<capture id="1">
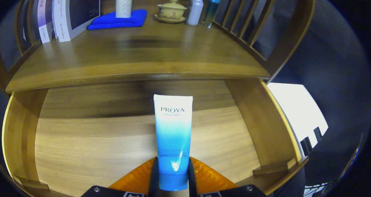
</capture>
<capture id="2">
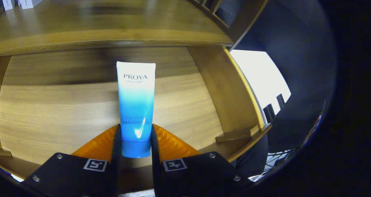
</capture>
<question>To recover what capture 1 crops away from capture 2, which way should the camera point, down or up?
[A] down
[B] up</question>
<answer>[A] down</answer>
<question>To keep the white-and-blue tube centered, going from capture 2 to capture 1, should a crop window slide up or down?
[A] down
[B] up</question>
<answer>[A] down</answer>
